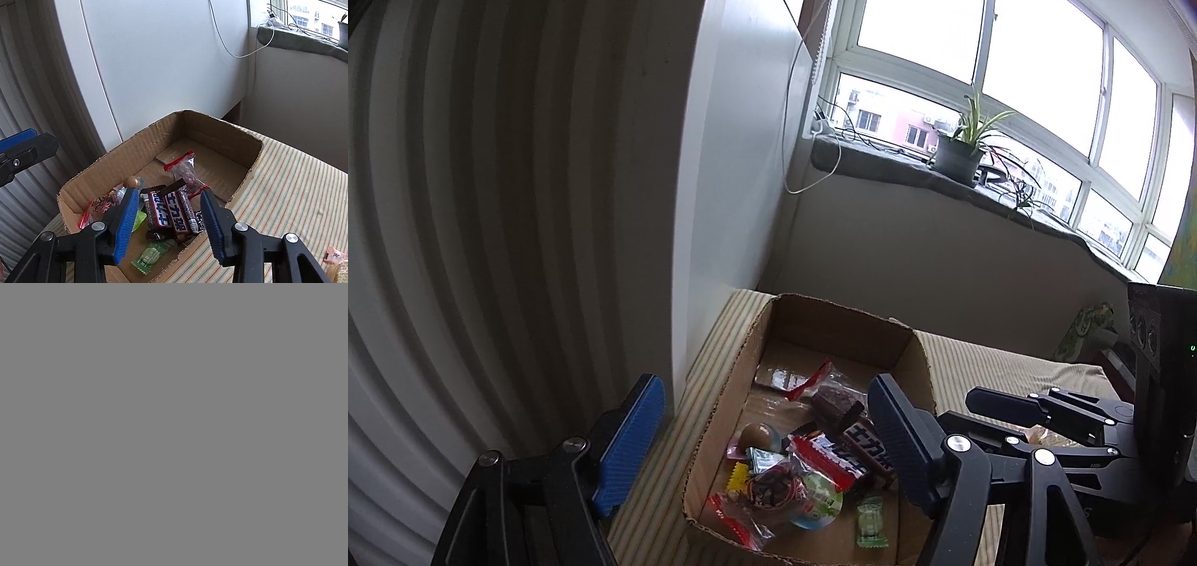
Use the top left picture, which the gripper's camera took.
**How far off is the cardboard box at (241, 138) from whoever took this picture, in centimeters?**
Maybe 25.4 centimeters.

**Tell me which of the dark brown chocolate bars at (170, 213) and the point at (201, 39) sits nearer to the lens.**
That's the dark brown chocolate bars at (170, 213).

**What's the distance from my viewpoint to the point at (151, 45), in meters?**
Close to 0.289 meters.

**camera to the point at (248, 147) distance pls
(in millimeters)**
The point at (248, 147) sits about 248 millimeters away.

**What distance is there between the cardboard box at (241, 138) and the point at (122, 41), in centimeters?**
About 24.0 centimeters, straight-line.

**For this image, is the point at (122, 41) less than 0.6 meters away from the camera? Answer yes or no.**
Yes

